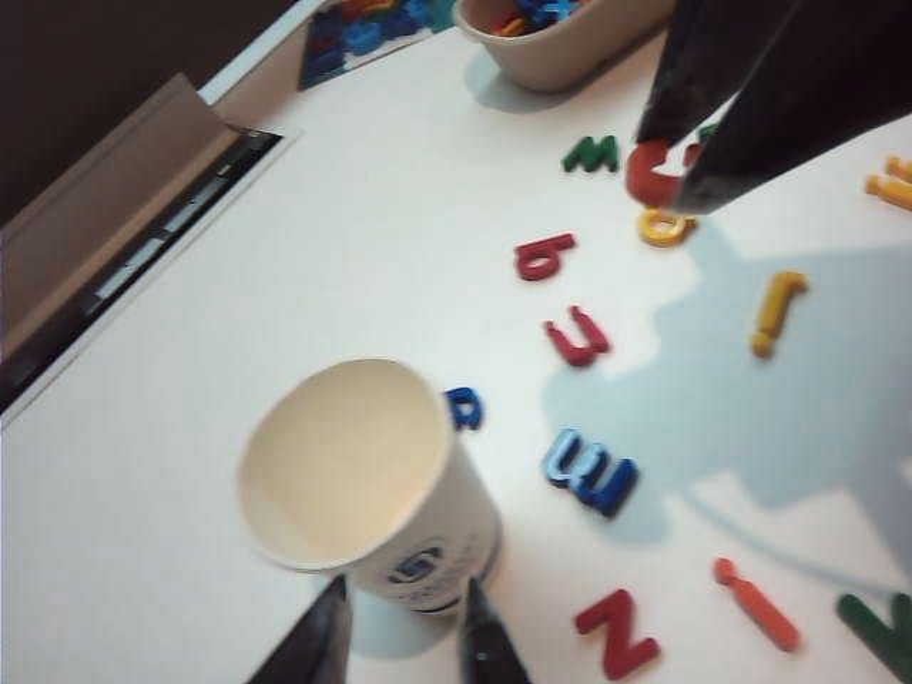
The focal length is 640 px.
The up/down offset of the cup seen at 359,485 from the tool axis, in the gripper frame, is 9.2 cm down.
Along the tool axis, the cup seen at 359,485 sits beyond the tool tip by 12.9 cm.
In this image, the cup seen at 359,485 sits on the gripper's left.
